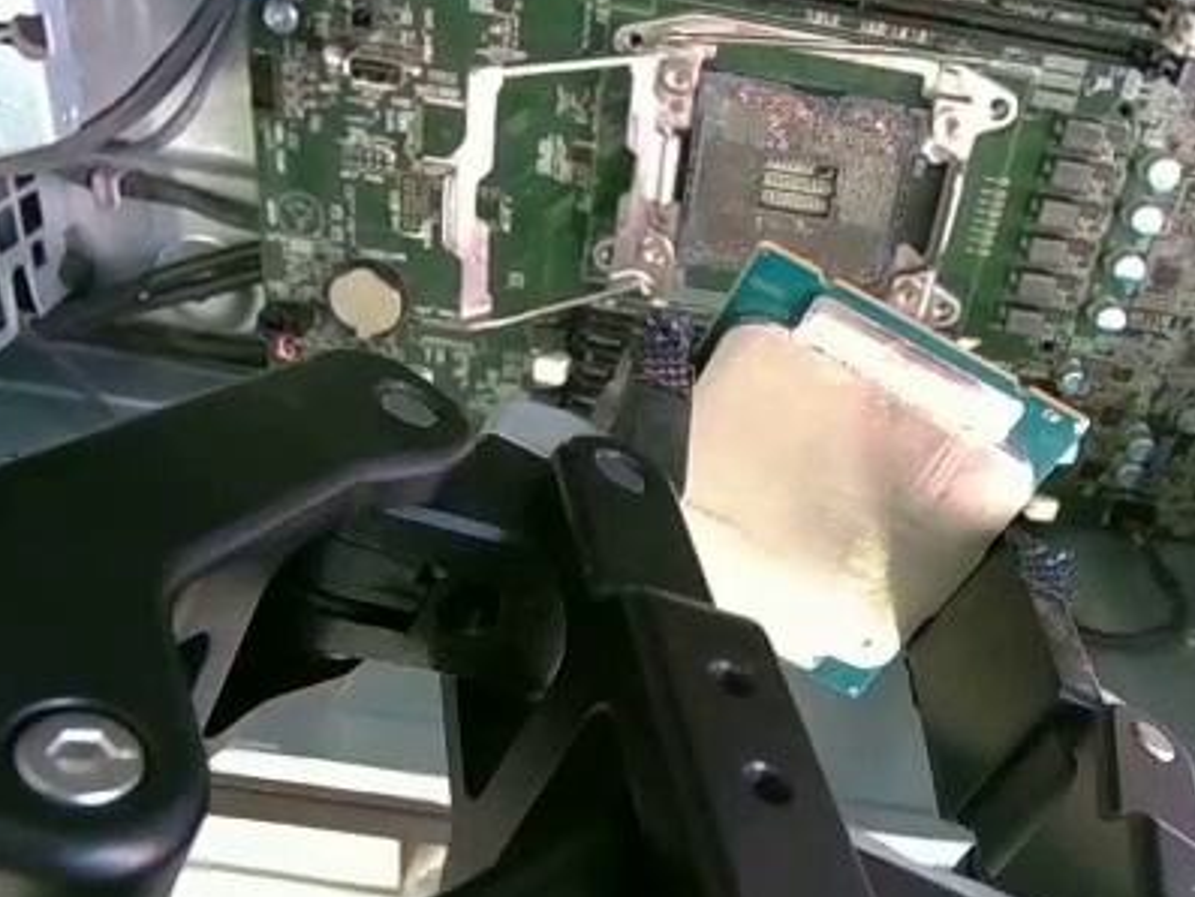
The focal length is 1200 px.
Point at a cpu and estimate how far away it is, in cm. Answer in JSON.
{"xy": [880, 446], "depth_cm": 14.1}
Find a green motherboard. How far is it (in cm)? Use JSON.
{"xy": [1130, 221], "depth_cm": 31.3}
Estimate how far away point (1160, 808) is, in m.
0.109
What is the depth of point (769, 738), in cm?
8.3
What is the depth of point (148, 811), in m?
0.062
